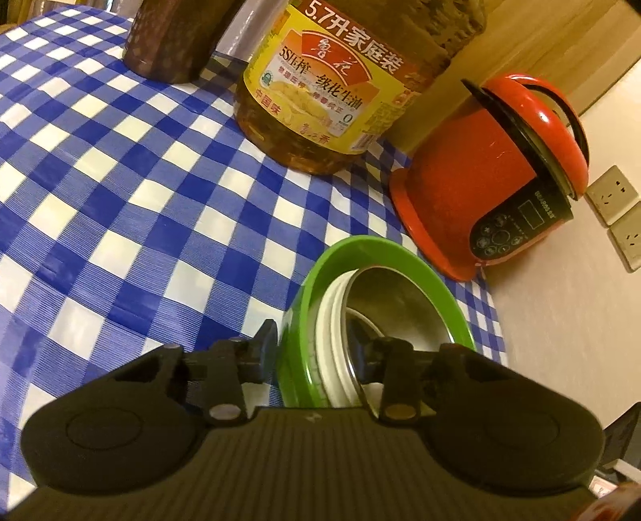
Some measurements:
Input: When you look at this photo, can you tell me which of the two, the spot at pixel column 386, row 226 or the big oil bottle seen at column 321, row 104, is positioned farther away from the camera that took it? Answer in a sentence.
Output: Of the spot at pixel column 386, row 226 and the big oil bottle seen at column 321, row 104, the more distant from the viewpoint is the spot at pixel column 386, row 226.
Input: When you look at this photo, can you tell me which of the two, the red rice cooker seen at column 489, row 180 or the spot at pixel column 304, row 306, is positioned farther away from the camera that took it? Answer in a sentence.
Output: Of the red rice cooker seen at column 489, row 180 and the spot at pixel column 304, row 306, the more distant from the viewpoint is the red rice cooker seen at column 489, row 180.
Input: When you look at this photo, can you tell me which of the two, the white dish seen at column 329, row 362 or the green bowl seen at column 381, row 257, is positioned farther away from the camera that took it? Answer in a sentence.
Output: Of the white dish seen at column 329, row 362 and the green bowl seen at column 381, row 257, the more distant from the viewpoint is the green bowl.
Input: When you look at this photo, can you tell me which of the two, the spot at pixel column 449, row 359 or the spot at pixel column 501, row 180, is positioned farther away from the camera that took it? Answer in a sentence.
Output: Of the spot at pixel column 449, row 359 and the spot at pixel column 501, row 180, the more distant from the viewpoint is the spot at pixel column 501, row 180.
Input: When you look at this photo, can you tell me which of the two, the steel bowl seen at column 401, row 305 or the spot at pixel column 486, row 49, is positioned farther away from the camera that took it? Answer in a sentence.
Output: Of the steel bowl seen at column 401, row 305 and the spot at pixel column 486, row 49, the more distant from the viewpoint is the spot at pixel column 486, row 49.
